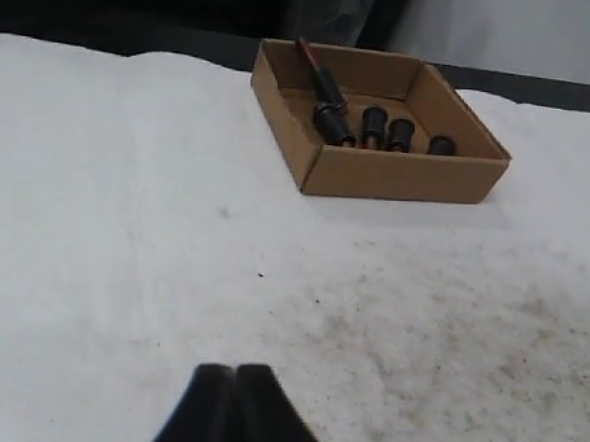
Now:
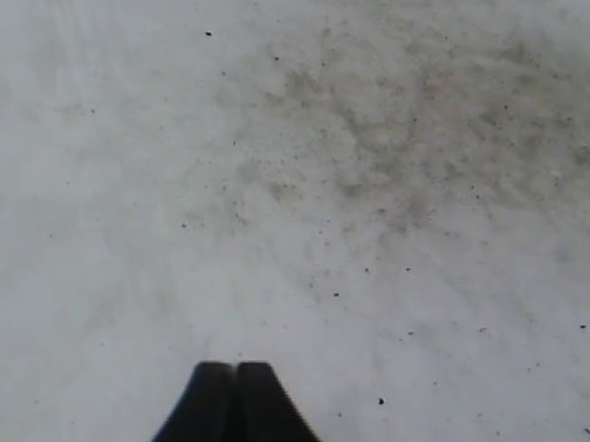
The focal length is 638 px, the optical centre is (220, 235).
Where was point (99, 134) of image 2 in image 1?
[161, 365]
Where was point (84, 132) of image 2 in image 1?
[149, 363]
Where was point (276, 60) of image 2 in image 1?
[317, 302]
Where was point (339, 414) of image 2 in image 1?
out of view
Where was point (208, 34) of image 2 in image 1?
[260, 275]
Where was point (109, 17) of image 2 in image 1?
[180, 257]
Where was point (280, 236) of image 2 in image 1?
out of view
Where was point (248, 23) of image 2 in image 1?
[295, 267]
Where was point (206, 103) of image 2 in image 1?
[254, 340]
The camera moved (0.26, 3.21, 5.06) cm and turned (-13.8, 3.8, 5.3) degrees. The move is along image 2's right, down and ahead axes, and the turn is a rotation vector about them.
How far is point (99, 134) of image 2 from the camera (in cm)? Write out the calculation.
Same point in image 1: (161, 365)
Lens distortion: small
Without the rotation = (161, 365) rotated by (13.8, -3.8, -5.3) degrees = (125, 217)
Disparity in y = 217 − 134 = 83 px
Pixels from centre = 217 − 235 = -18 px
Depth = (focal length × move down − pixels from centre × move ahead) / disparity = (638 × 3.21 − (-18) × 5.06) / 83 = (2047.98 − (-91.08)) / 83 = 2139.06 / 83 = 25.8 cm
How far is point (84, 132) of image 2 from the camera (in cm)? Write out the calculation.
Same point in image 1: (149, 363)
Lens distortion: small
Without the rotation = (149, 363) rotated by (13.8, -3.8, -5.3) degrees = (112, 216)
Disparity in y = 216 − 132 = 84 px
Pixels from centre = 216 − 235 = -19 px
Depth = (focal length × move down − pixels from centre × move ahead) / disparity = (638 × 3.21 − (-19) × 5.06) / 84 = (2047.98 − (-96.14)) / 84 = 2144.12 / 84 = 25.5 cm
